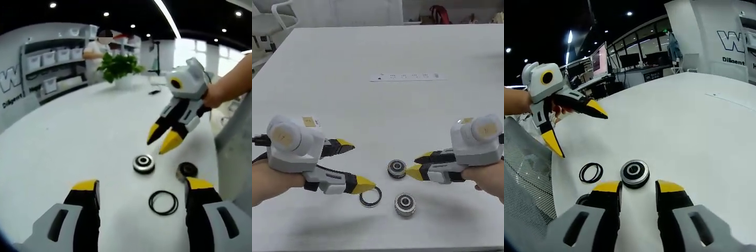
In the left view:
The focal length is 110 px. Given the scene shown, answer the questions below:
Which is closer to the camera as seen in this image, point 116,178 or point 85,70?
point 116,178

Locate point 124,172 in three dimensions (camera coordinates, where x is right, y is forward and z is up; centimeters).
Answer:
(-0.4, 20.7, -9.1)

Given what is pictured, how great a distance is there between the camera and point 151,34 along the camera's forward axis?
143.83 inches

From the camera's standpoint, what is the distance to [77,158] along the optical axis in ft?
0.815

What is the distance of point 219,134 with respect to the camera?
0.248 metres

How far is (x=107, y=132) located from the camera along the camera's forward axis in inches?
13.32

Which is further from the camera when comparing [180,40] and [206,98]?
[180,40]

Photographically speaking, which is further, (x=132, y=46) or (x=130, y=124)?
(x=132, y=46)

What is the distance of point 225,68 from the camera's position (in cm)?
263.9

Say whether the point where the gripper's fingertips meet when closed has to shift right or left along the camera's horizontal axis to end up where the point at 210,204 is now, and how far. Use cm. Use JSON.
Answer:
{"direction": "right", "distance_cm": 3.6}

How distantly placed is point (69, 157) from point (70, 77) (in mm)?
2835

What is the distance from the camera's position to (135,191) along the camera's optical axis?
6.60 inches

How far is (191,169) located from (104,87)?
104.9 centimetres

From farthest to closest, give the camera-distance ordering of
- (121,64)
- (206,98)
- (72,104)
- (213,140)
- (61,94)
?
(61,94) → (121,64) → (72,104) → (213,140) → (206,98)

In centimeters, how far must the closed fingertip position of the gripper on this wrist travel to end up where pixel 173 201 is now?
8.6

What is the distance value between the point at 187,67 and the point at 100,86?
41.64 inches

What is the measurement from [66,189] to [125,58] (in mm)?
839

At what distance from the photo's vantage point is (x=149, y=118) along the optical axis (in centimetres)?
39.0

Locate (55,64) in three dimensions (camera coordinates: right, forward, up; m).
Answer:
(-1.382, 1.564, 1.153)

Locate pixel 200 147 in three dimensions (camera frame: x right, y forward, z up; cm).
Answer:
(19.2, 23.8, -5.5)

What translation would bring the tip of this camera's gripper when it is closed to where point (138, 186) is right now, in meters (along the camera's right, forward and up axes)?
(0.000, 0.063, -0.045)

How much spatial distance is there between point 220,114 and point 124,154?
293.4 cm

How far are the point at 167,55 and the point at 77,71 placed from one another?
354.7cm

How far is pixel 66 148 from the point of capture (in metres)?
0.284

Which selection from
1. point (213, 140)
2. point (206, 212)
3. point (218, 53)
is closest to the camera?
point (206, 212)

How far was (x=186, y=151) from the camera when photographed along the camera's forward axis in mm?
234

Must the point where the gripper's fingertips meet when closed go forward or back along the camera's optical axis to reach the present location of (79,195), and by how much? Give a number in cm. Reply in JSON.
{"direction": "back", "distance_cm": 3.7}
